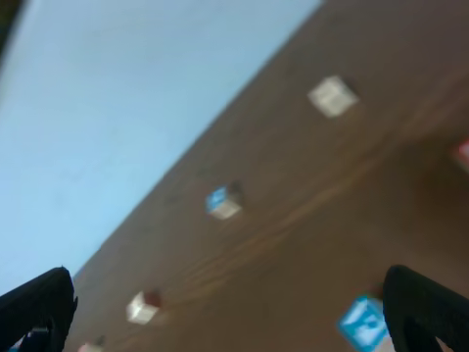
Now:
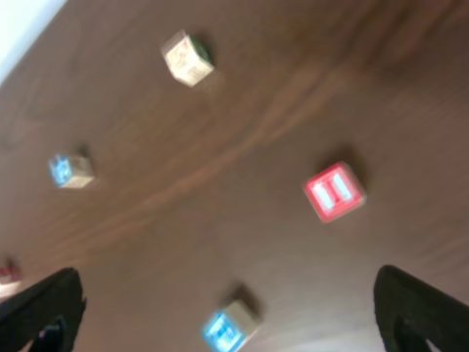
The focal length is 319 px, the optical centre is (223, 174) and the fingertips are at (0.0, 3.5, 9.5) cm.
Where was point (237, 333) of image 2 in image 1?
[382, 319]
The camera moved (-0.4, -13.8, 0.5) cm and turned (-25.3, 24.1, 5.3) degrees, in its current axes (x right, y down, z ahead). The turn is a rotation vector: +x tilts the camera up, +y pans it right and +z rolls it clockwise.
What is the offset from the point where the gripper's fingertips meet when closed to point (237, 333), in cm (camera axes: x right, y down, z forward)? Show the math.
In image 1: (382, 319)
Lens distortion: small
Without the rotation = (382, 319) rotated by (25.3, -24.1, -5.3) degrees = (233, 154)
Disparity in y = 154 - 333 = -179 px
Pixels from centre = 154 - 174 = -20 px
Depth = (focal length * move down - pixels from centre * move ahead) / disparity = (319 * (-13.8) - (-20) * 0.5) / (-179) = (-4402.2 - (-10)) / (-179) = -4392.2 / (-179) = 24.5 cm
Right of the camera = (x - centre x) * depth / focal length = (237 - 223) * 24.5 / 319 = 1.1 cm
Down from the camera = (y - centre y) * depth / focal length = (333 - 174) * 24.5 / 319 = 12.2 cm
From the fingertips = (right, down, depth) - fingertips = (1.1, 12.2, 24.5) - (0.0, 3.5, 9.5) = (1.1, 8.7, 15.0) cm
If I closed now, would that point be between the fingertips? no
